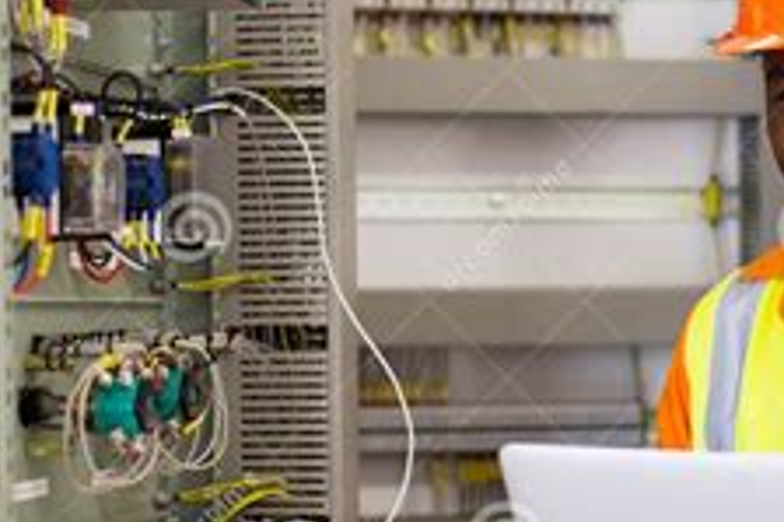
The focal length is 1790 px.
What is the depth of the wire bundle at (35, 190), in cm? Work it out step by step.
Opposite edges: (35, 92), (33, 289)
Physical span: about 20.8 cm
Span in pixels = sqrt((35 - 33)^2 + (289 - 92)^2) = 197 px
Depth = focal length * physical span / span in pixels = 1790 * 20.8 / 197 = 189.0 cm
